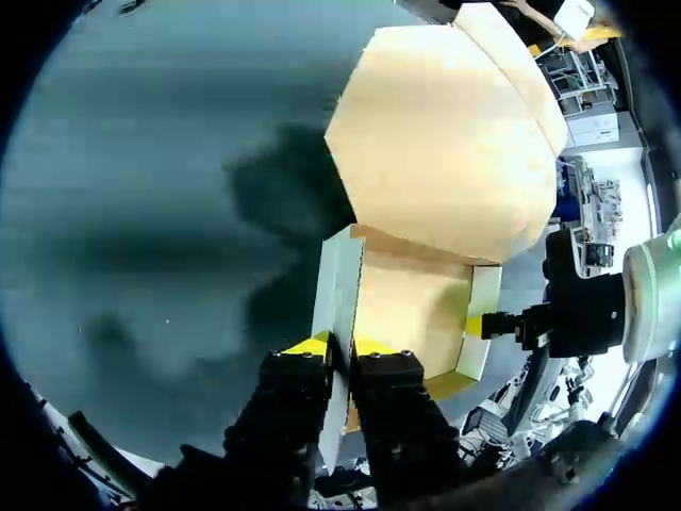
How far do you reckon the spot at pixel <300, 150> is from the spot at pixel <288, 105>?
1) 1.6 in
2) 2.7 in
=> 1
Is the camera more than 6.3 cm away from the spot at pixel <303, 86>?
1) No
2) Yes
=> 2
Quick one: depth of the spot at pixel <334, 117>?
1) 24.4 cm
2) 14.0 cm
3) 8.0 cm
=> 3
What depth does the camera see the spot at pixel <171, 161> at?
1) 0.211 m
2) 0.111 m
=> 2
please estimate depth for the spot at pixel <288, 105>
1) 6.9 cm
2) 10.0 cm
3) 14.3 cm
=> 3
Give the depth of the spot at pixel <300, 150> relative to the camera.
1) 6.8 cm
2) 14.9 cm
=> 2
